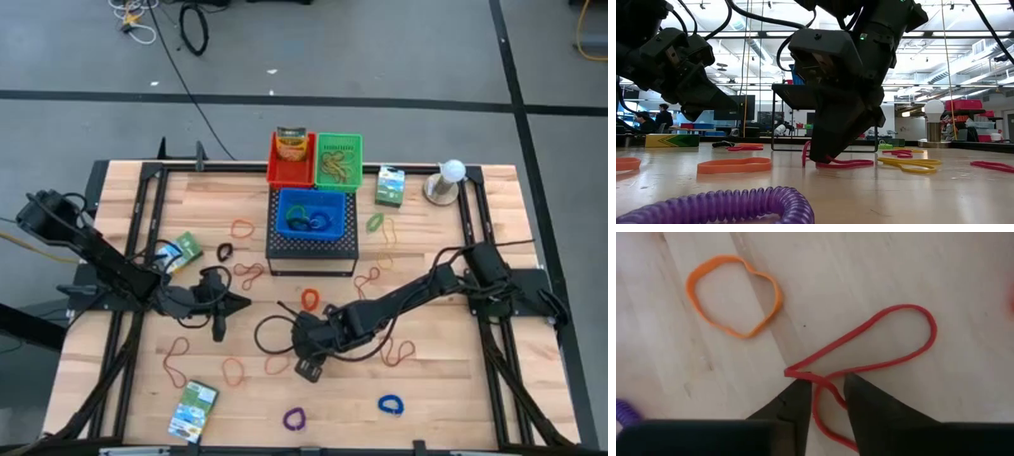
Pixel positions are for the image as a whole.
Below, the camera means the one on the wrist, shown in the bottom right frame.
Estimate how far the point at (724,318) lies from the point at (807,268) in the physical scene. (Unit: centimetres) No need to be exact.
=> About 6cm.
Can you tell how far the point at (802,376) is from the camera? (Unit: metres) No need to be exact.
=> About 0.10m.
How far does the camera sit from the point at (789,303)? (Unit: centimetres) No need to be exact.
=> About 11cm.
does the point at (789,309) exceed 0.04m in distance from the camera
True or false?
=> True.
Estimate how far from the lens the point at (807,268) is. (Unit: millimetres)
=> About 108mm.
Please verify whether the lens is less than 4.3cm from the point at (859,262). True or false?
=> False.
